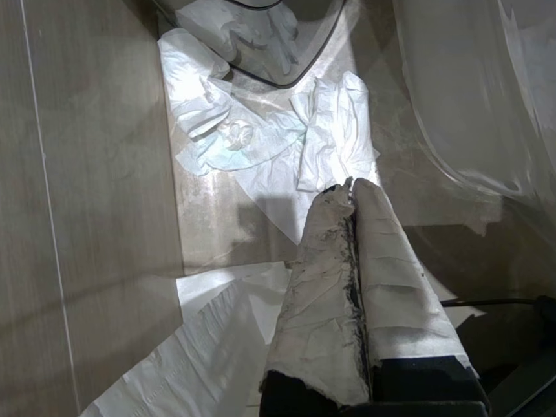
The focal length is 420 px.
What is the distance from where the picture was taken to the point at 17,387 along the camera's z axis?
29.7 centimetres

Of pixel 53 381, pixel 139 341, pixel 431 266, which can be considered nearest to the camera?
pixel 53 381

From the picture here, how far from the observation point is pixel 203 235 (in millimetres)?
614

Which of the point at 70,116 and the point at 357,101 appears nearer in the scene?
the point at 70,116

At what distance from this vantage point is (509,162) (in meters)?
0.520

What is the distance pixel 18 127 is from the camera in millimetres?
323

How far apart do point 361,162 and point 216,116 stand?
0.204 m

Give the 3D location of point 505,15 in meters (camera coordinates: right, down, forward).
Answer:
(0.125, -0.106, 0.225)

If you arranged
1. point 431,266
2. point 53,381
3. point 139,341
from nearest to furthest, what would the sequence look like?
point 53,381 → point 139,341 → point 431,266

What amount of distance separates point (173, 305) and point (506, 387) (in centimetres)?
41.1

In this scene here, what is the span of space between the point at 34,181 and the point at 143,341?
229 mm

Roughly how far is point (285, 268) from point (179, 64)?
0.312 metres

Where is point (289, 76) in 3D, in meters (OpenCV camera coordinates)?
(0.016, -0.178, 0.576)

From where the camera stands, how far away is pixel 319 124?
0.577 meters

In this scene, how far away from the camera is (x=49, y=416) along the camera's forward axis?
32.4cm

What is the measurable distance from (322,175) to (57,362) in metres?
0.374

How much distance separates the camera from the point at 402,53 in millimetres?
570

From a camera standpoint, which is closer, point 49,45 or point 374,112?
point 49,45

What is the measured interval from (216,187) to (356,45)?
0.897ft

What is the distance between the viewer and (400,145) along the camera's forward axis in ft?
1.910

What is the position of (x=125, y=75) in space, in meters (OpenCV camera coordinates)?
(-0.172, -0.151, 0.496)

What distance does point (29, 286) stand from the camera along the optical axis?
0.319m
